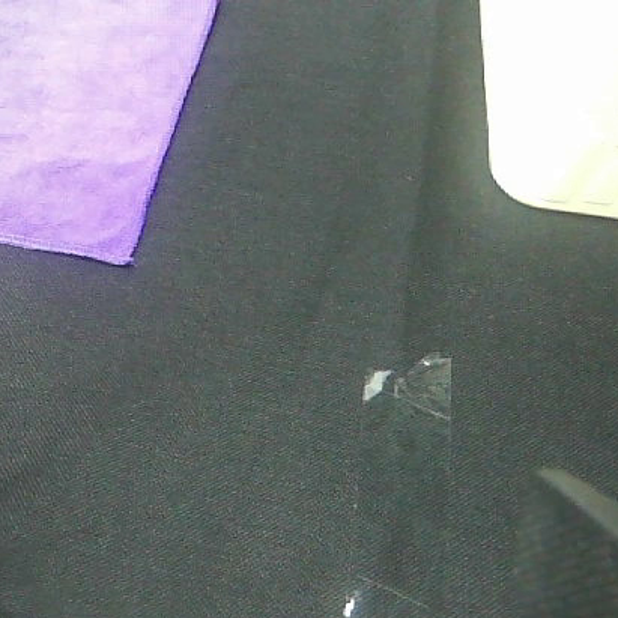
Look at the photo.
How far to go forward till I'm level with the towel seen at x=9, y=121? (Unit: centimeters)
about 40.8 centimeters
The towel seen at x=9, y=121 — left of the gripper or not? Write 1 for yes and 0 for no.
1
